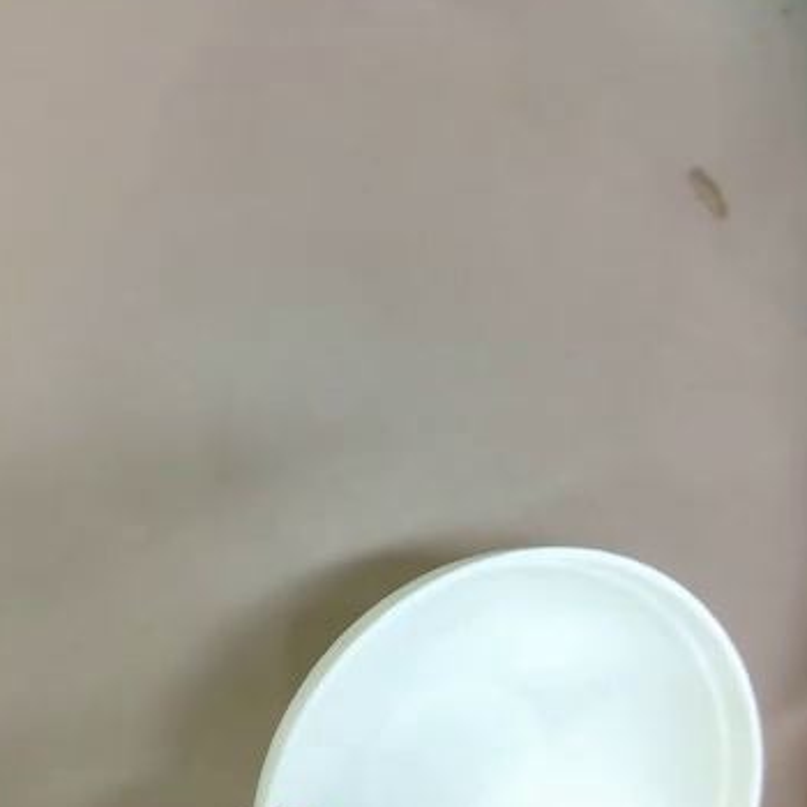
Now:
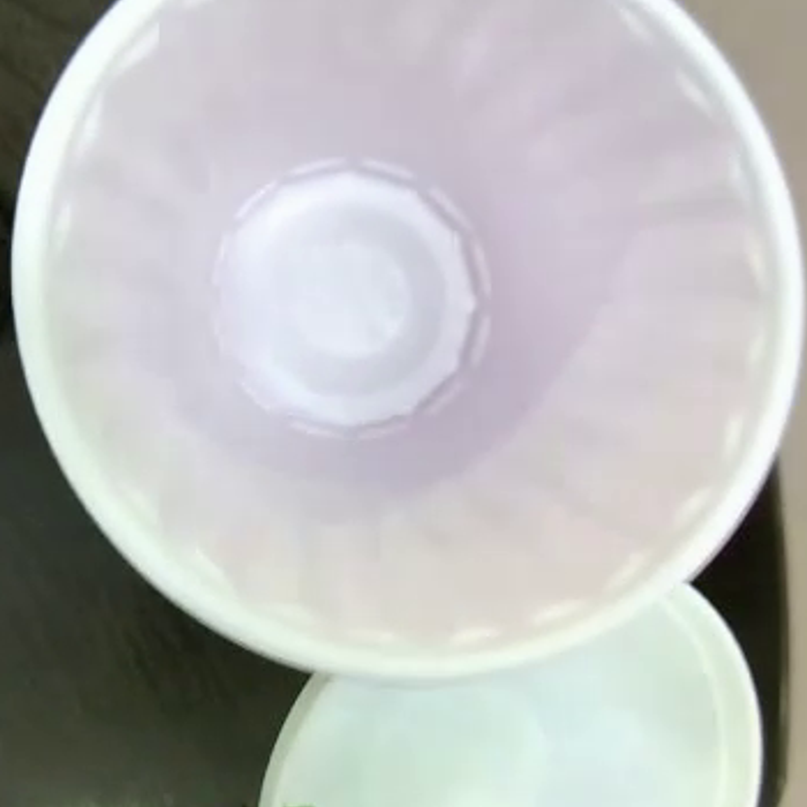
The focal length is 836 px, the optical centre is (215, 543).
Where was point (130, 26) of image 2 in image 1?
out of view
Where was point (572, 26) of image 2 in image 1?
out of view
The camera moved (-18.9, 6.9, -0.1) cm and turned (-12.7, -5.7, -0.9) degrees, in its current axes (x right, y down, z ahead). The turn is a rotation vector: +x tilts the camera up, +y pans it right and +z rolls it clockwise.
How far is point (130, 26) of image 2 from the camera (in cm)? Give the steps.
Match in image 1: out of view, so can't triangulate
Depth by eye ≈ 8.8 cm
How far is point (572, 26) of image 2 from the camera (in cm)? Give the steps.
Match in image 1: out of view, so can't triangulate
Depth by eye ≈ 9.1 cm
